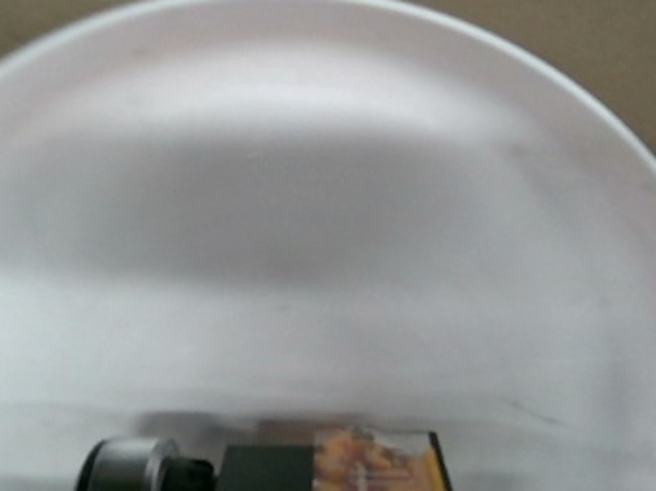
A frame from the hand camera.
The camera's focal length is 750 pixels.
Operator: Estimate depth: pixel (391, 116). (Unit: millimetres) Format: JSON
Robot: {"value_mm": 144}
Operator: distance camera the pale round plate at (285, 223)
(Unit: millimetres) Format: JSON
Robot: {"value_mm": 148}
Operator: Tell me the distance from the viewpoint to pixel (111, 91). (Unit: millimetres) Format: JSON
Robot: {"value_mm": 140}
